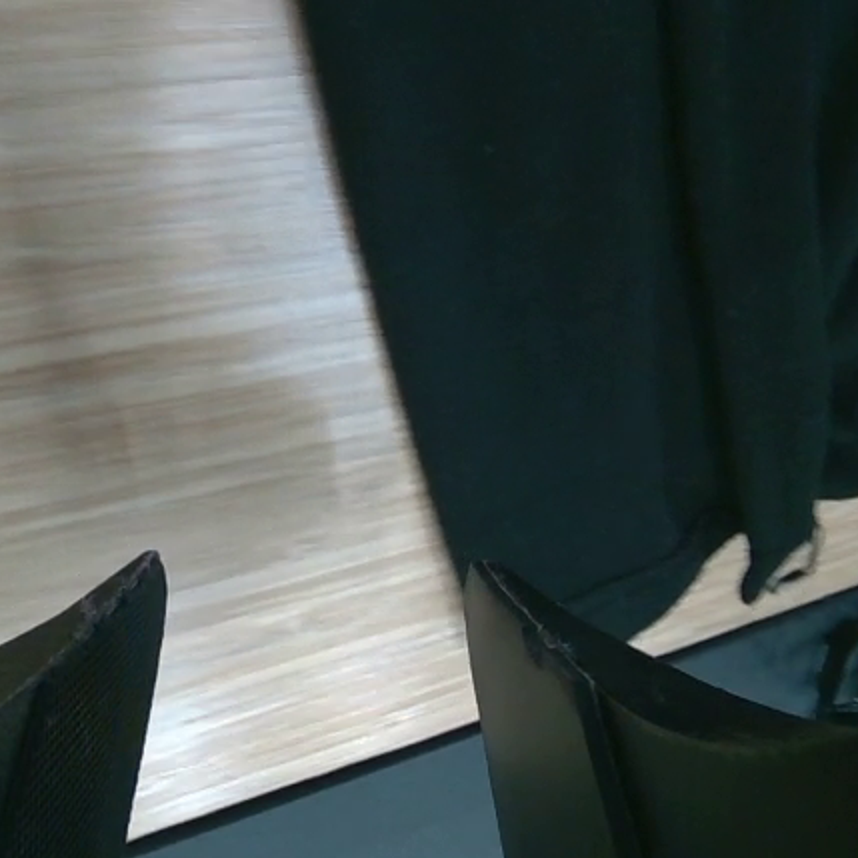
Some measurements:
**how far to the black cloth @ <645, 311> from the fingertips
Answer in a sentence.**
From the end effector fingertips to the black cloth @ <645, 311> it is 0.104 m.

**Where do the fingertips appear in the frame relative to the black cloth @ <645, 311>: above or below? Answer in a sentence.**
In the frame, the fingertips are below the black cloth @ <645, 311>.

